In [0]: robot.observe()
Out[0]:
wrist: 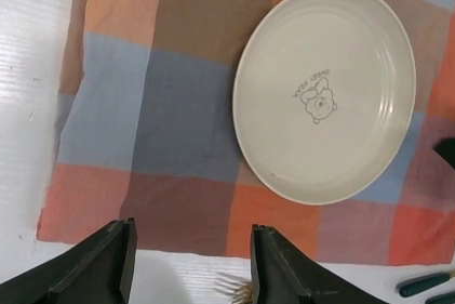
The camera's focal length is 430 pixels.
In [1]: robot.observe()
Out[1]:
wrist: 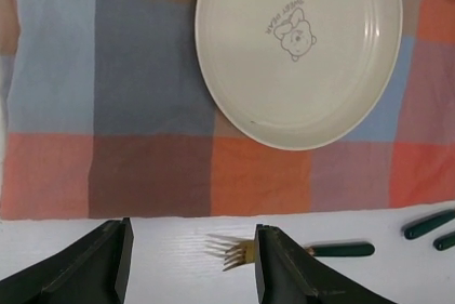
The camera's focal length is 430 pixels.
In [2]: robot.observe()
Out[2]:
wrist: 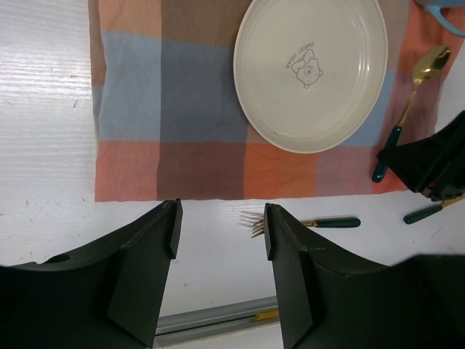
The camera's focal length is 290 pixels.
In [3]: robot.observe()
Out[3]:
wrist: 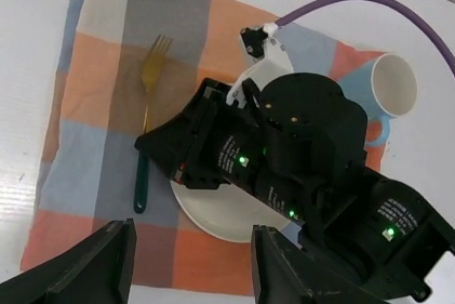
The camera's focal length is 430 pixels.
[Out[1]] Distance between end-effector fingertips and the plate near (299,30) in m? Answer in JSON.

{"answer_m": 0.276}

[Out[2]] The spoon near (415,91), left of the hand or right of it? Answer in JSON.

{"answer": "right"}

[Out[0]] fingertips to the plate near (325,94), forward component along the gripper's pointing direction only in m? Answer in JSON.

{"answer_m": 0.243}

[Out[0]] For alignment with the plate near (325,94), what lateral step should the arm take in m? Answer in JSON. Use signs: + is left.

{"left_m": -0.117}

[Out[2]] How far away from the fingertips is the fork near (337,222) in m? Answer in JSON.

{"answer_m": 0.324}

